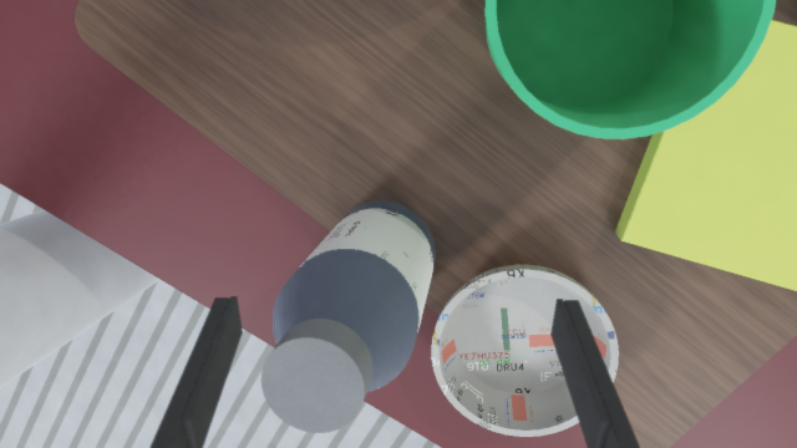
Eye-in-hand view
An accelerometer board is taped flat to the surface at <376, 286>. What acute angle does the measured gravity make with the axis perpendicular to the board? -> Approximately 64 deg.
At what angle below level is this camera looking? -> Approximately 73 deg.
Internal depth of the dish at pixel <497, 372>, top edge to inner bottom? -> Approximately 2.1 centimeters.
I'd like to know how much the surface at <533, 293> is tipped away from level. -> Approximately 0 deg.
